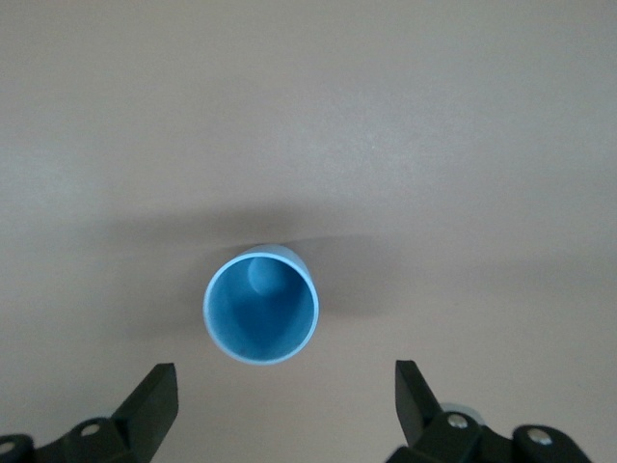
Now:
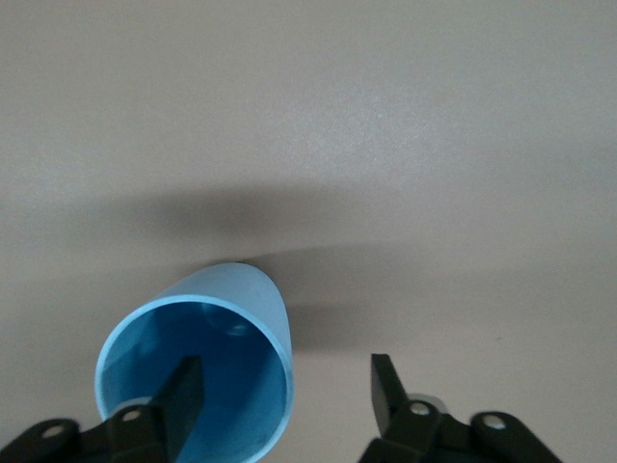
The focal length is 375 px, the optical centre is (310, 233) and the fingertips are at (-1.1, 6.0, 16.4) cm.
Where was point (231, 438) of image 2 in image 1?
[278, 344]
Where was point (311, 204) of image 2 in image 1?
[325, 208]
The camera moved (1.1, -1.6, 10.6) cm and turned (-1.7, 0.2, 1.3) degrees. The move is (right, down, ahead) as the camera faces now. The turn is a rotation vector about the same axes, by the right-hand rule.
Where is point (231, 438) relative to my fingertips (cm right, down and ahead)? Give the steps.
Same point in image 1: (278, 344)
Lens distortion: small
Corrected for the turn = (278, 344) rotated by (1.7, -0.2, -1.3) degrees = (279, 333)
Parallax in y = 333 - 438 = -105 px
Pixels from centre = 333 - 233 = 100 px
Depth = (focal length · move down - pixels from centre · move ahead) / parallax = (375 · (-1.6) - 100 · 10.6) / (-105) = (-600 - 1060) / (-105) = -1660 / (-105) = 15.8 cm
Right of the camera ≈ -3.4 cm
Down from the camera ≈ 8.8 cm
Offset = (right, down, depth) - fingertips = (-3.4, 8.8, 15.8) - (-1.1, 6.0, 16.4) = (-2.3, 2.8, -0.6) cm
Between the fingers? no
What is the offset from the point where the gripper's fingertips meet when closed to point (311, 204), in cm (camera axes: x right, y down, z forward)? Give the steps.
Same point in image 1: (325, 208)
Lens distortion: small
Corrected for the turn = (325, 208) rotated by (1.7, -0.2, -1.3) degrees = (323, 196)
Parallax in x = 323 - 311 = 12 px
Pixels from centre = 323 - 310 = 13 px
Depth = (focal length · move right - pixels from centre · move ahead) / parallax = (375 · 1.1 - 13 · 10.6) / 12 = (412.5 - 137.8) / 12 = 274.7 / 12 = 22.9 cm
Right of the camera = (x - centre x) · depth / focal length = (311 - 310) · 22.9 / 375 = 0.1 cm
Down from the camera = (y - centre y) · depth / focal length = (204 - 233) · 22.9 / 375 = -1.8 cm
Offset = (right, down, depth) - fingertips = (0.1, -1.8, 22.9) - (-1.1, 6.0, 16.4) = (1.2, -7.8, 6.5) cm
Between the fingers? no
